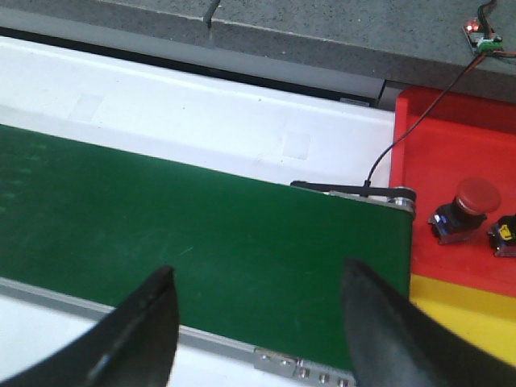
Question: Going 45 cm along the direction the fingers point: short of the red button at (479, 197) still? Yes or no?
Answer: no

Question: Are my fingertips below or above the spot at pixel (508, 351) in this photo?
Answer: above

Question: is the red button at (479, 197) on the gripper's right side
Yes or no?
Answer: yes

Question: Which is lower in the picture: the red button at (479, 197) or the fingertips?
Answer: the fingertips

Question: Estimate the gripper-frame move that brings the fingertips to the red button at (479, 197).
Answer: 19.9 cm right / 6.5 cm down / 22.9 cm forward

